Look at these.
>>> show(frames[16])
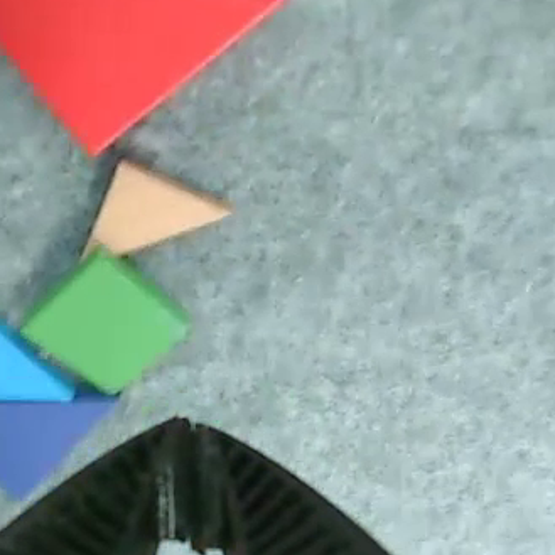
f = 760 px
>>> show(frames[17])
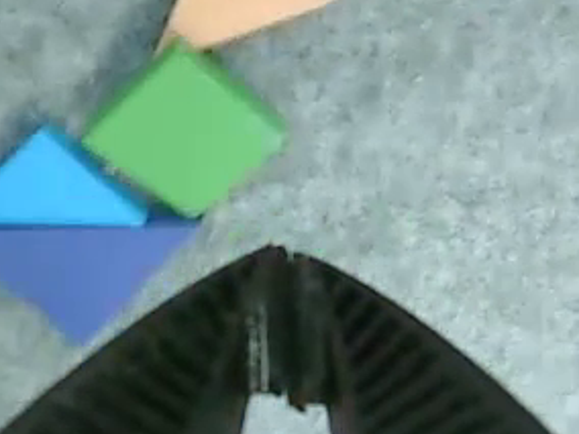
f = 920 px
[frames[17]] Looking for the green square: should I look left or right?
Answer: Left.
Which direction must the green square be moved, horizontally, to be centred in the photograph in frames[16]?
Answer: Right.
